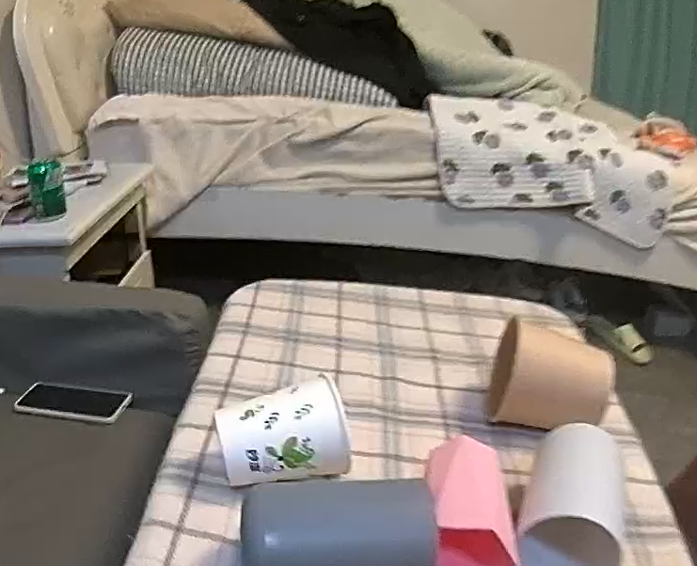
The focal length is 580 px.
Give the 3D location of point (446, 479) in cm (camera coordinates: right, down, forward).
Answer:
(5.9, 11.0, 31.9)

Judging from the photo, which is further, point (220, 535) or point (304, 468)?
point (304, 468)

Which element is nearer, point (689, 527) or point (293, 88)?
point (689, 527)

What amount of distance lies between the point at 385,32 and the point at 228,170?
63.6 centimetres

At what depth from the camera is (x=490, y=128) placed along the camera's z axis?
1405 millimetres

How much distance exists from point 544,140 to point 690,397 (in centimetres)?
80.8

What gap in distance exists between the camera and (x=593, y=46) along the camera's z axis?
8.533 feet

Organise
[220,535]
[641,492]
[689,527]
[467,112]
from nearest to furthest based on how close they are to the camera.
[220,535]
[641,492]
[689,527]
[467,112]

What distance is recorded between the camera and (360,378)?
50.0 cm

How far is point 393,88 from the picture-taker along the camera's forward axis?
59.11 inches

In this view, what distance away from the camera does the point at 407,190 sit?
1.415 meters

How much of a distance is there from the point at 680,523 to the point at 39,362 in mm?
846

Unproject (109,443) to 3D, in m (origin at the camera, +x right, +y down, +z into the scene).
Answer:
(-0.299, 0.196, 0.662)

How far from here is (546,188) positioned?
1386 mm

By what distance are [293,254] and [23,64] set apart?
939 mm

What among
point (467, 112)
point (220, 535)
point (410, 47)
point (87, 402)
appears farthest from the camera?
point (410, 47)

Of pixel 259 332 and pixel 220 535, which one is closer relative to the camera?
pixel 220 535

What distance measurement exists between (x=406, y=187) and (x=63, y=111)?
2.883 feet

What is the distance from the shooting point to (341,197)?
1.409 metres

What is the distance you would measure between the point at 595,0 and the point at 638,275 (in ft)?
5.920

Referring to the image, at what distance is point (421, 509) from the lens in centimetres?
27.7

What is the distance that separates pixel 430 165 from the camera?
140.7 centimetres

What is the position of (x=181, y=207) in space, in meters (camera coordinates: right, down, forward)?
(-0.412, -0.200, 1.417)
